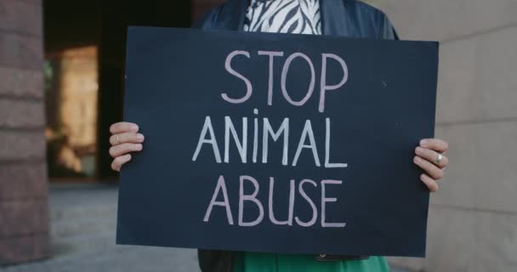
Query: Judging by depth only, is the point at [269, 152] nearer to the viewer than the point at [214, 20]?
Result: yes
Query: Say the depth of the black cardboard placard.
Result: 1.001 m
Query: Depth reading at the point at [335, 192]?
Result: 0.997 m
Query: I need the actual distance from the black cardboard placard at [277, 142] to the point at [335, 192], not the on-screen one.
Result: 0.123 m
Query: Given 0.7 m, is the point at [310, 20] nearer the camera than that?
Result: no
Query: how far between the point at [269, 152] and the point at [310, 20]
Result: 0.272 m
